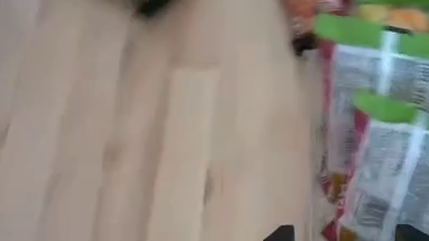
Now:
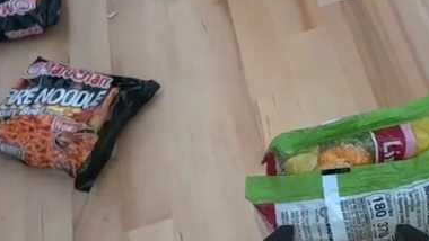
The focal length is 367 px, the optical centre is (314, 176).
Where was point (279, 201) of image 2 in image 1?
[341, 41]
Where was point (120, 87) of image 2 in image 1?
out of view
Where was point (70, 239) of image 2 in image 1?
[118, 61]
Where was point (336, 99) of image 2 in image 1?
hidden
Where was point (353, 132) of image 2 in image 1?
[423, 1]
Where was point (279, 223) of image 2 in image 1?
[333, 62]
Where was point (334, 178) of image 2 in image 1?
[395, 36]
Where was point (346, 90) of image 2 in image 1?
hidden
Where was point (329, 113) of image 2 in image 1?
hidden
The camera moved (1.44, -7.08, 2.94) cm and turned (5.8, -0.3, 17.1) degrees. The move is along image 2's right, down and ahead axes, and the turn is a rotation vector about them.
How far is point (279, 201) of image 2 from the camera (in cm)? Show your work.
Match in image 1: (341, 41)
Lens distortion: small
With the camera's turn undone = (341, 41) rotated by (-5.8, 0.3, -17.1) degrees = (308, 79)
Parallax in y = 79 - 201 = -122 px
Pixels from centre = 79 - 176 = -97 px
Depth = (focal length · move down - pixels from centre · move ahead) / parallax = (367 · (-7.08) - (-97) · 2.94) / (-122) = (-2598.36 - (-285.18)) / (-122) = -2313.18 / (-122) = 19.0 cm
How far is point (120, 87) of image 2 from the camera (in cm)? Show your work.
Match in image 1: out of view, so can't triangulate
Estimated depth ≈ 34.5 cm
